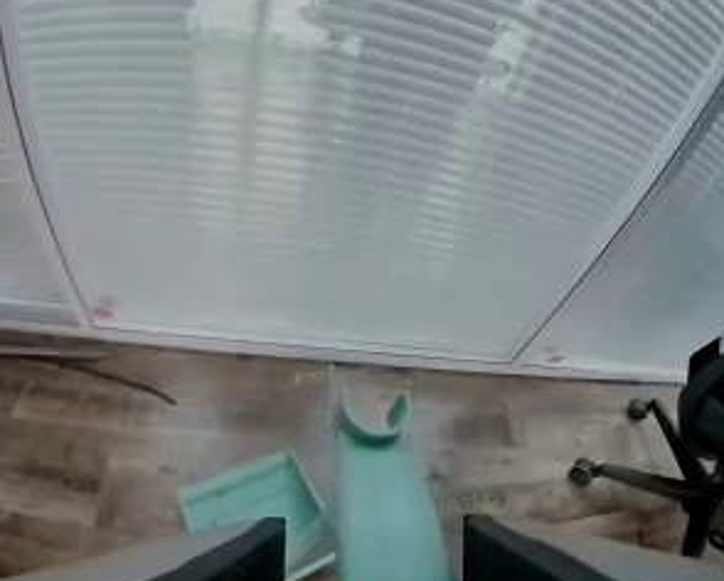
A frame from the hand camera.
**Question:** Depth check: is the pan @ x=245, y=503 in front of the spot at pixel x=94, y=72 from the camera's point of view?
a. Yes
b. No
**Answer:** b

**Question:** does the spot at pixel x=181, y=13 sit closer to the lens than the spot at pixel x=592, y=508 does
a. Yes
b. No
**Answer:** a

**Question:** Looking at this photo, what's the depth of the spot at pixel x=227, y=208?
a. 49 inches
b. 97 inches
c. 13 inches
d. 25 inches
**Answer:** d

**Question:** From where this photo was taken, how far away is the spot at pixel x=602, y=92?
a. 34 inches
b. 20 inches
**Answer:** b

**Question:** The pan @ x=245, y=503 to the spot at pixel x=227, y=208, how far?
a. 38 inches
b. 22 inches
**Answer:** b

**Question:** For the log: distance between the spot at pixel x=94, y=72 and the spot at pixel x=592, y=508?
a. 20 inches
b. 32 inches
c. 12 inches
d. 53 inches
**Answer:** d

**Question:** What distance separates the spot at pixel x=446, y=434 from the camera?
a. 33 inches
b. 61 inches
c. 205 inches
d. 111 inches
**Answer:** a

